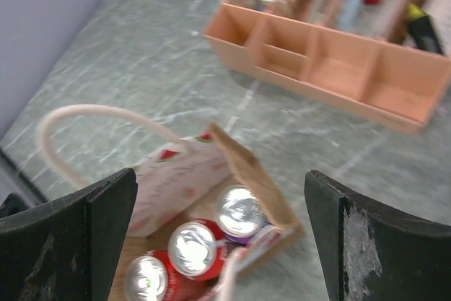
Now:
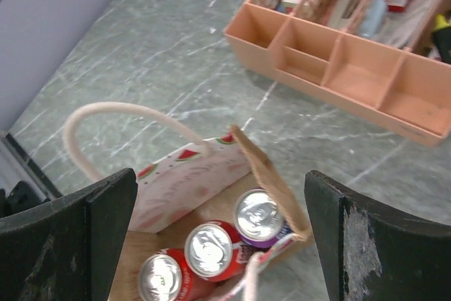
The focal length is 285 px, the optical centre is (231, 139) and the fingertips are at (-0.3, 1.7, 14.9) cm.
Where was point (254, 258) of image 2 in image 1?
[235, 254]
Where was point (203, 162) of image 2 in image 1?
[186, 162]
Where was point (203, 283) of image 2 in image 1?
[191, 283]
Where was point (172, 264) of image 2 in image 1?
[158, 265]
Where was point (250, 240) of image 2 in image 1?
[234, 237]
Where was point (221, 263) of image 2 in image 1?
[206, 262]
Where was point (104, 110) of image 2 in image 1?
[79, 112]
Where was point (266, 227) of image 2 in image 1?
[248, 222]
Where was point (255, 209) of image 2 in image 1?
[236, 205]
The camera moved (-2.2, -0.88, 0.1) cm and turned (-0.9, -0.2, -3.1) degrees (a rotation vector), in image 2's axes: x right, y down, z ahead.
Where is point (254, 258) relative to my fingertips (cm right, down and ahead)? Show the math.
In image 1: (235, 254)
Lens distortion: small
Corrected for the turn = (235, 254) rotated by (0.9, 0.2, 3.1) degrees = (230, 249)
Shift in x = 230 - 254 = -24 px
Pixels from centre = 230 - 231 = -1 px
Depth = (focal length · move right - pixels from centre · move ahead) / shift = (285 · (-2.2) - (-1) · 0.1) / (-24) = (-627 - (-0.1)) / (-24) = -626.9 / (-24) = 26.1 cm
Right of the camera = (x - centre x) · depth / focal length = (254 - 231) · 26.1 / 285 = 2.1 cm
Down from the camera = (y - centre y) · depth / focal length = (258 - 139) · 26.1 / 285 = 10.9 cm
From the fingertips = (right, down, depth) - fingertips = (2.1, 10.9, 26.1) - (-0.3, 1.7, 14.9) = (2.4, 9.2, 11.2) cm
Would the fingertips close on that exact spot? no
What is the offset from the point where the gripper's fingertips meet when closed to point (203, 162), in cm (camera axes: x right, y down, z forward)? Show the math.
In image 1: (186, 162)
Lens distortion: small
Corrected for the turn = (186, 162) rotated by (0.9, 0.2, 3.1) degrees = (186, 155)
Shift in x = 186 - 203 = -17 px
Pixels from centre = 186 - 231 = -45 px
Depth = (focal length · move right - pixels from centre · move ahead) / shift = (285 · (-2.2) - (-45) · 0.1) / (-17) = (-627 - (-4.5)) / (-17) = -622.5 / (-17) = 36.6 cm
Right of the camera = (x - centre x) · depth / focal length = (203 - 231) · 36.6 / 285 = -3.6 cm
Down from the camera = (y - centre y) · depth / focal length = (162 - 139) · 36.6 / 285 = 3.0 cm
From the fingertips = (right, down, depth) - fingertips = (-3.6, 3.0, 36.6) - (-0.3, 1.7, 14.9) = (-3.3, 1.3, 21.7) cm
Would the fingertips close on that exact spot? no
